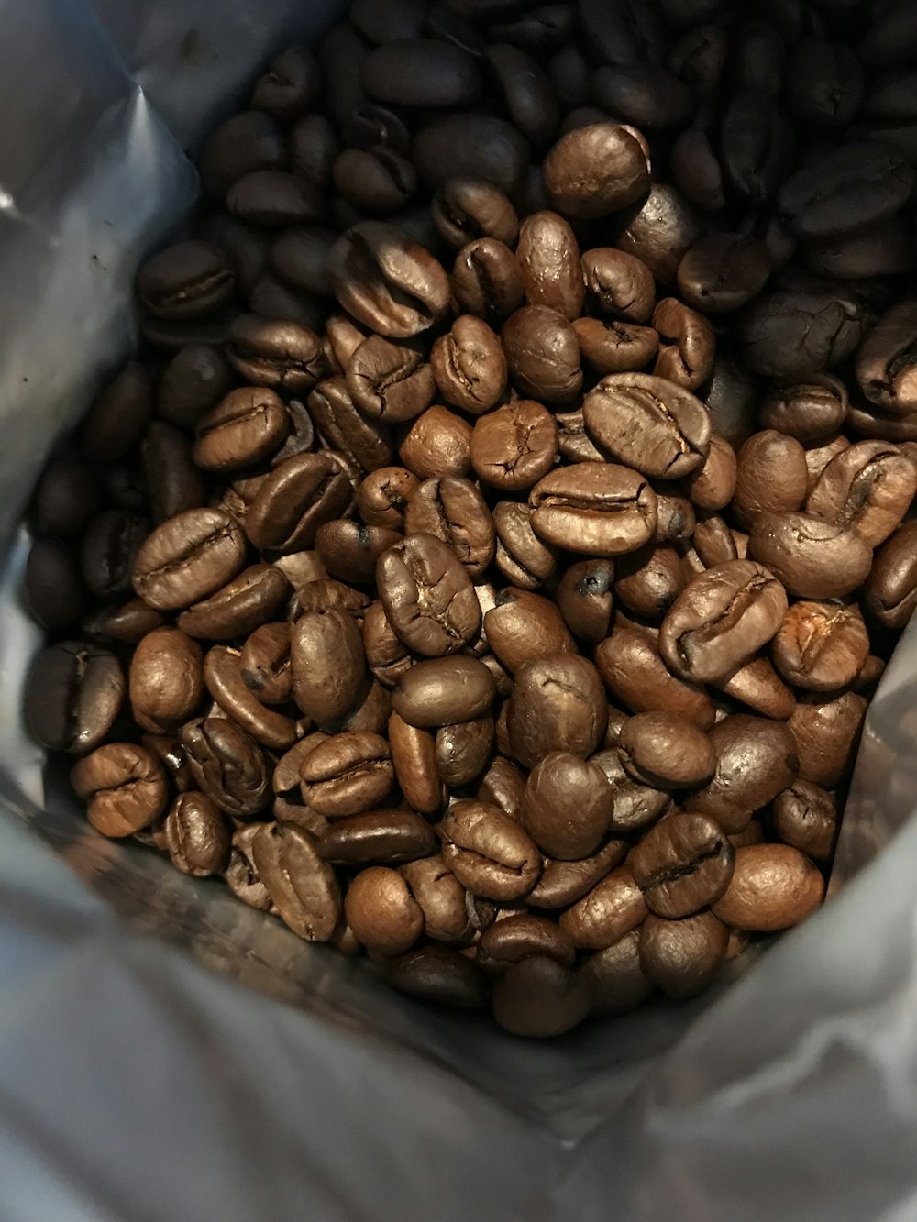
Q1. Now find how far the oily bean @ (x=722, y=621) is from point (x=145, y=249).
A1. 64 millimeters

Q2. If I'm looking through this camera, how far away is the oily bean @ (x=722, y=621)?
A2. 107 millimeters

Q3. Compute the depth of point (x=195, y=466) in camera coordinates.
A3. 118 millimeters

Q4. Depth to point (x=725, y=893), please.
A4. 105 millimeters

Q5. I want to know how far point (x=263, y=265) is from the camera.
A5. 121 millimeters

